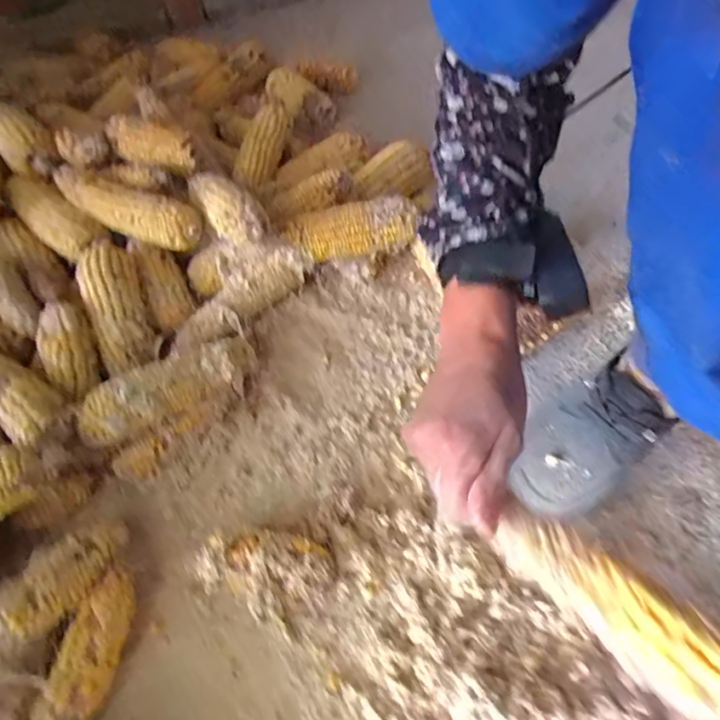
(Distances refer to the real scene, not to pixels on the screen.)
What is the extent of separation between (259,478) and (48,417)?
0.191 meters

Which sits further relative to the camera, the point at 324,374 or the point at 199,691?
the point at 324,374

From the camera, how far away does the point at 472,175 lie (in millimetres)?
335

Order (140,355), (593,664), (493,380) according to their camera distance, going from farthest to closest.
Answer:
(140,355)
(593,664)
(493,380)

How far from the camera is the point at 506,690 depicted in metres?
0.348

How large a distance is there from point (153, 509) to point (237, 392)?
136 millimetres

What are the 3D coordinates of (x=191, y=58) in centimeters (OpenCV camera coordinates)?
(-31.5, -56.2, 96.3)

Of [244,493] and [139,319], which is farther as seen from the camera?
[139,319]

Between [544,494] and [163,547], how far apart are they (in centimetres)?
33.9

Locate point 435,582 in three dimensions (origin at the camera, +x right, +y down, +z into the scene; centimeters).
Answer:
(6.1, 18.0, 41.9)

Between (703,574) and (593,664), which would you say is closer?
(593,664)

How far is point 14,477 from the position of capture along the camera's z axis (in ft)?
1.336

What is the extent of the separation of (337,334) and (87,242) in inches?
11.68

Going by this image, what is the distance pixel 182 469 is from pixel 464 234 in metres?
0.344

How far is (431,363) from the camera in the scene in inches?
21.40

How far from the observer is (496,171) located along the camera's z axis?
13.15 inches

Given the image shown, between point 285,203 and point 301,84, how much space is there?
1.119ft

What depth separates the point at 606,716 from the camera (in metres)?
0.340

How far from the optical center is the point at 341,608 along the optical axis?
0.431m

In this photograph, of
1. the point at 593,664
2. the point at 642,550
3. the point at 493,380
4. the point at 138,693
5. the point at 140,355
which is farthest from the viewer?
the point at 140,355

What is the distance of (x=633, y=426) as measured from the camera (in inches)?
16.67

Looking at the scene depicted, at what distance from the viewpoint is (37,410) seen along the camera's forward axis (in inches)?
17.71

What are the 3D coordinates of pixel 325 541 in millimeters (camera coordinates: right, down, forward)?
(-30, 156, 444)
